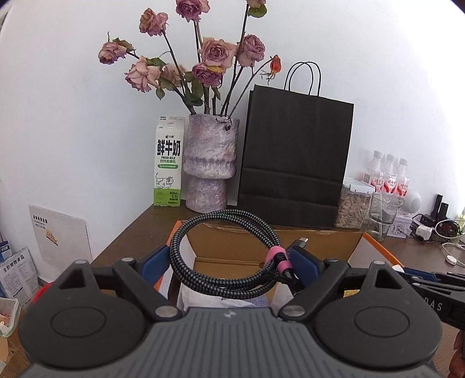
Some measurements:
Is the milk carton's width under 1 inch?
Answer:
no
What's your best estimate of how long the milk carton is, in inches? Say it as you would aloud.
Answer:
nine inches
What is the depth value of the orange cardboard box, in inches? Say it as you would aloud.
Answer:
fourteen inches
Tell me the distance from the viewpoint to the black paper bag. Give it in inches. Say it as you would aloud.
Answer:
nineteen inches
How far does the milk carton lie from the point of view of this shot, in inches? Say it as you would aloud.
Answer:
twenty-one inches
